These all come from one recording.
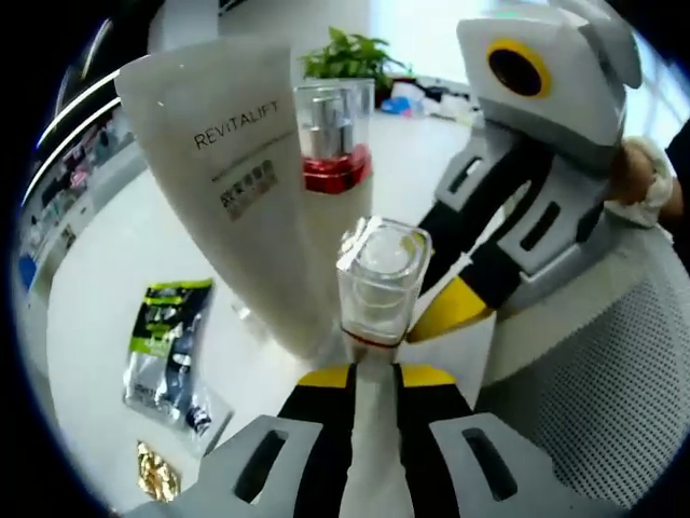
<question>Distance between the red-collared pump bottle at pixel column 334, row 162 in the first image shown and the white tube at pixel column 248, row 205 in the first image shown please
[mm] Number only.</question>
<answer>47</answer>
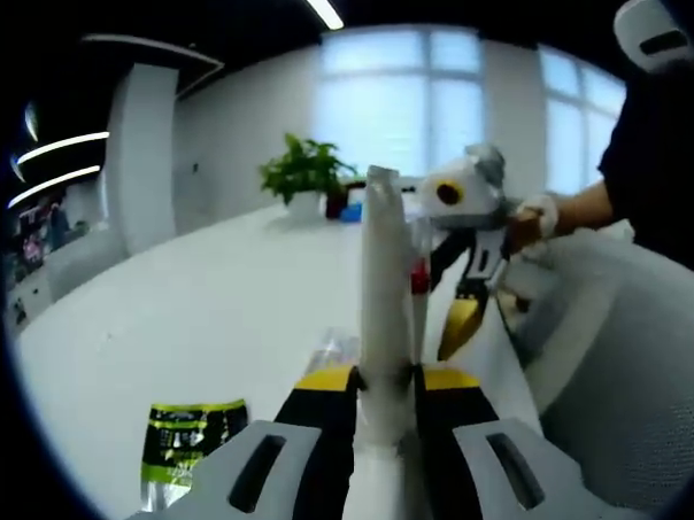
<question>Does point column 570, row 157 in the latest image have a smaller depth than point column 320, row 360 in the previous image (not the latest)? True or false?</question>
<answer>false</answer>
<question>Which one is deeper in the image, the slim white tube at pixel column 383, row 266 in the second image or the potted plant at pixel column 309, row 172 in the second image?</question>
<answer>potted plant</answer>
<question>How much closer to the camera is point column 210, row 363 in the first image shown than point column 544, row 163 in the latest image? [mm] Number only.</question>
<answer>1464</answer>
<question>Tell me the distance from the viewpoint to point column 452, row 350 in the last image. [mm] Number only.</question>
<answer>154</answer>
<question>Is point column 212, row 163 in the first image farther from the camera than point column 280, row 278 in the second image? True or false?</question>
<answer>false</answer>
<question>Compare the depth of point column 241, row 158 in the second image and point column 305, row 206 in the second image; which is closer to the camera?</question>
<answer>point column 305, row 206 in the second image</answer>
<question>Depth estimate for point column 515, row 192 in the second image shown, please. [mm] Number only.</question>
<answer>1816</answer>
